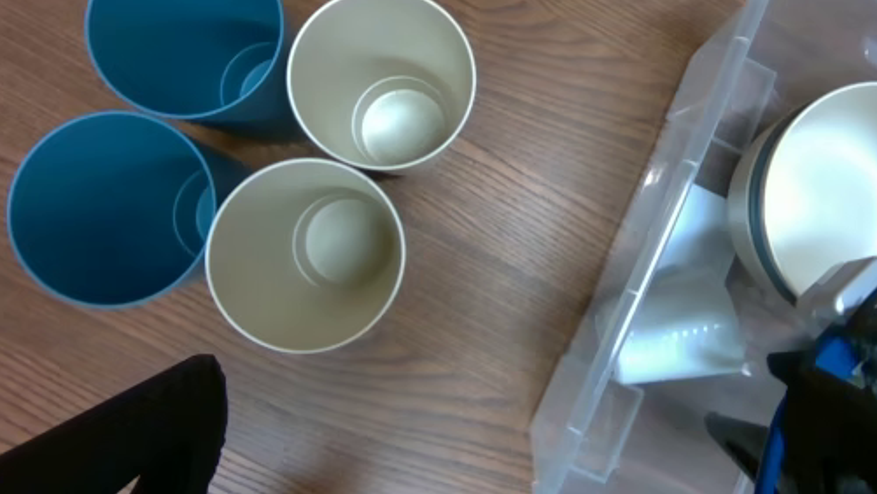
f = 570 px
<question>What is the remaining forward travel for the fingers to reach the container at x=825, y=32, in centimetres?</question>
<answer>Around 33.0 centimetres to go.</answer>
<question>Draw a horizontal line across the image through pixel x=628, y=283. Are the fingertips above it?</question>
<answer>Nope.</answer>
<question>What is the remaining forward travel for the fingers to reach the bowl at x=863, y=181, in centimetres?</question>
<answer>Around 32.9 centimetres to go.</answer>
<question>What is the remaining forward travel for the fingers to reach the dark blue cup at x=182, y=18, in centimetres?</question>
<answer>Around 26.6 centimetres to go.</answer>
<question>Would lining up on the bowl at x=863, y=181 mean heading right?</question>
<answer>Yep</answer>
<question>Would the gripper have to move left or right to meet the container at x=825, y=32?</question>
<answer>Easy: right.</answer>
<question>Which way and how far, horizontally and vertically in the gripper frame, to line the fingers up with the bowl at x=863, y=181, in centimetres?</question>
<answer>The gripper should go 27.8 centimetres to the right and 12.1 centimetres down.</answer>
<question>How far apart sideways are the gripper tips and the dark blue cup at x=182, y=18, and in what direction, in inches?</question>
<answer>That's 7.5 inches to the left.</answer>
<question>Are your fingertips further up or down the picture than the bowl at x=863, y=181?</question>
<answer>The fingertips are further down in the picture.</answer>
